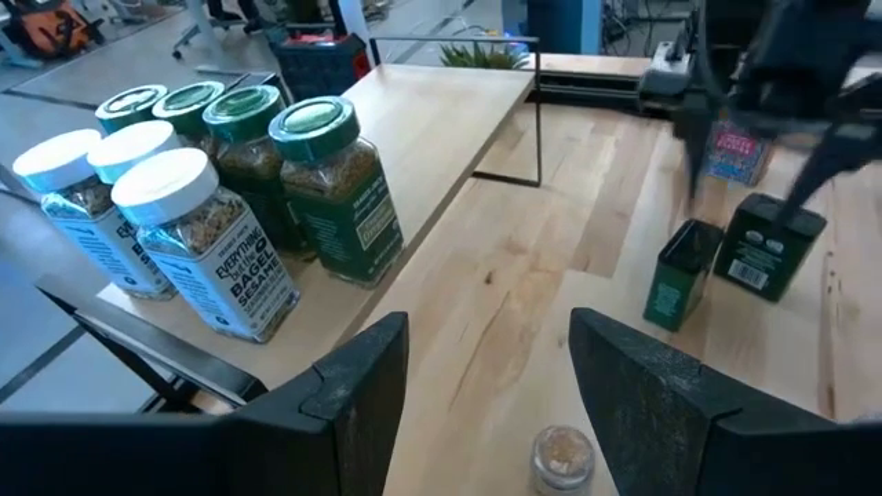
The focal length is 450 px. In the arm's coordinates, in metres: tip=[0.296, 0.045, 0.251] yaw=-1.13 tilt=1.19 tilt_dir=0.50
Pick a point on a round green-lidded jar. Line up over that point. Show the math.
Round green-lidded jar: at (124, 110)
Going straight down, the gripper lands: below the picture
Error right in the picture ≈ -0.206 m
Error up in the picture ≈ 0.187 m
Picture right, in the arm's axes = (cos(yaw), sin(yaw)) = (cos(-1.13), sin(-1.13)) = (0.427, -0.904)
Picture up, in the arm's axes = (-sin(yaw), cos(yaw)) = (0.904, 0.427)
Move = error right × picture right + error up × picture up = -0.206 × (0.427, -0.904) + 0.187 × (0.904, 0.427) = (0.081, 0.266) m
New position = tip + move = (0.296, 0.045) + (0.081, 0.266) = (0.377, 0.311) m
Distance to move = √(0.081² + 0.266²) = 0.278 m
Lined up to begin with (within 0.02 m)? 0.278 ≥ 0.02, so no
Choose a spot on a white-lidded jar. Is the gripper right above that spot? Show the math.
White-lidded jar: at (207, 243)
Going straight down, the gripper lands: below the picture
Error right in the picture ≈ -0.129 m
Error up in the picture ≈ 0.091 m
Picture right, in the arm's axes = (cos(yaw), sin(yaw)) = (cos(-1.13), sin(-1.13)) = (0.427, -0.904)
Picture up, in the arm's axes = (-sin(yaw), cos(yaw)) = (0.904, 0.427)
Move = error right × picture right + error up × picture up = -0.129 × (0.427, -0.904) + 0.091 × (0.904, 0.427) = (0.027, 0.155) m
New position = tip + move = (0.296, 0.045) + (0.027, 0.155) = (0.323, 0.200) m
Distance to move = √(0.027² + 0.155²) = 0.157 m
Lined up (within 0.02 m)? 0.157 ≥ 0.02, so no
